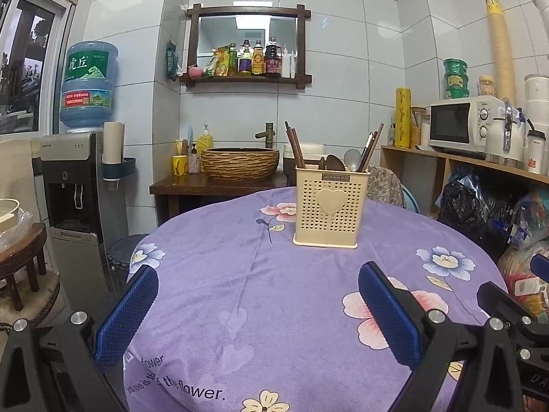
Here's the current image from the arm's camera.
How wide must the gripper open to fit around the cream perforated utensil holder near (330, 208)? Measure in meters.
Somewhere near 0.13 meters.
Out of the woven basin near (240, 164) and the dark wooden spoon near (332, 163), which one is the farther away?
The woven basin.
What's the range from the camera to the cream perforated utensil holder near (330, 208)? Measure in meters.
0.45 meters from the camera.
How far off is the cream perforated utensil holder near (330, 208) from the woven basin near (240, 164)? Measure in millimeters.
~642 millimeters
